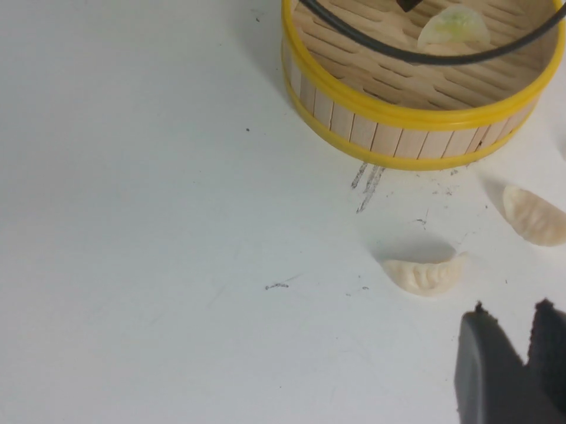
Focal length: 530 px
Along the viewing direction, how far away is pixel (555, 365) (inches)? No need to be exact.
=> 4 inches
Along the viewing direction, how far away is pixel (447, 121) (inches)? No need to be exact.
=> 15 inches
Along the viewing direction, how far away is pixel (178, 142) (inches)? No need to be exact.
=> 17 inches
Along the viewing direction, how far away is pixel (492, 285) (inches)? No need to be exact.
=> 15 inches
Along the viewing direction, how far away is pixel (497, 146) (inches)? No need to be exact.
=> 17 inches
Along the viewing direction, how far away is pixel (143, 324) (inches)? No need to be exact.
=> 15 inches
